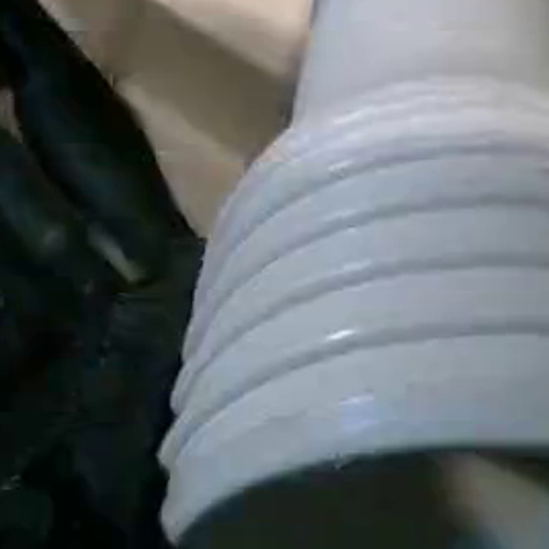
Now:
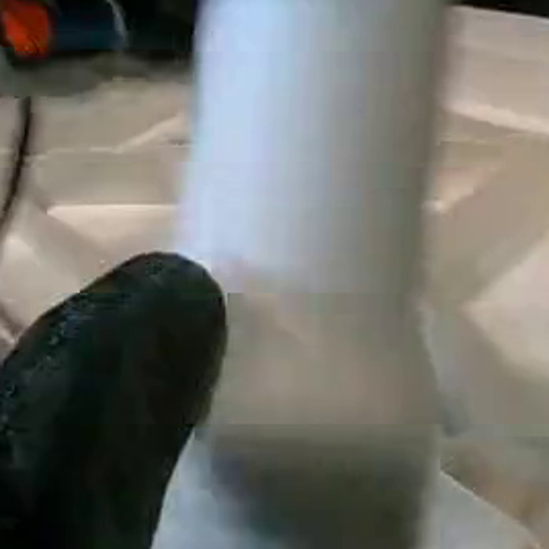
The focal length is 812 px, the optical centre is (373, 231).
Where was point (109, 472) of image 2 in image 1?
on the gripper
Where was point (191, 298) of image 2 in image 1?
on the gripper
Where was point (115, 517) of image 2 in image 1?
on the gripper
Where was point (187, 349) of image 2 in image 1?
on the gripper
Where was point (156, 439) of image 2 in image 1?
on the gripper
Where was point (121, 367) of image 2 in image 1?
on the gripper
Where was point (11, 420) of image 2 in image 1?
on the gripper
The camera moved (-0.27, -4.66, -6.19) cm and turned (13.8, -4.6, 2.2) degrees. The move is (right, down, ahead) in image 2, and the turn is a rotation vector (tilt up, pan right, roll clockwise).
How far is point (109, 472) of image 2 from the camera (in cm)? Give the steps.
In image 1: it moves with the camera, so can't triangulate
Depth by eye ≈ 7.3 cm
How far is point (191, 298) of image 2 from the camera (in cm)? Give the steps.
In image 1: it moves with the camera, so can't triangulate
Depth by eye ≈ 9.4 cm
